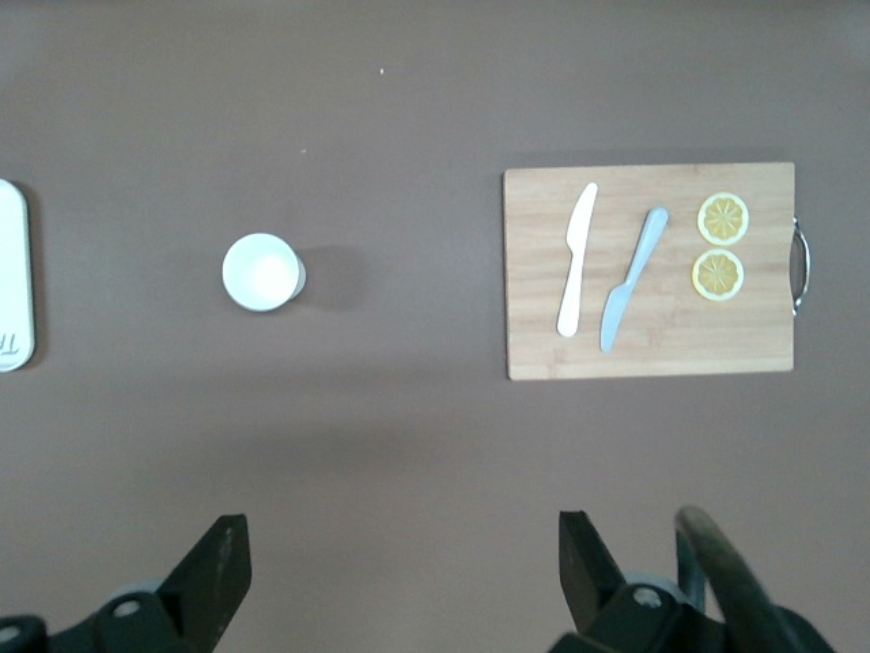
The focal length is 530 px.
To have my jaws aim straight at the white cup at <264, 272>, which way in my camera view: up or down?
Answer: Up.
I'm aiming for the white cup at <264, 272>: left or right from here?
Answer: Left.
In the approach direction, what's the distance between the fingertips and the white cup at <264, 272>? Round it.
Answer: About 38cm.
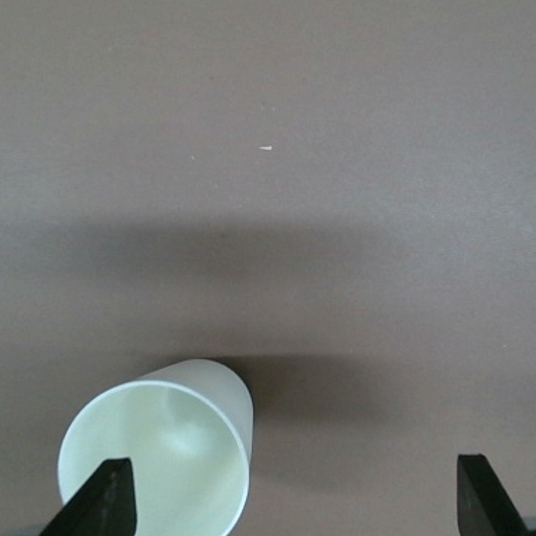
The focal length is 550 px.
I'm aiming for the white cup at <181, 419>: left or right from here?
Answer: Left.
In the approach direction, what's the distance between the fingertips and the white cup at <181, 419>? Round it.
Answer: About 13cm.
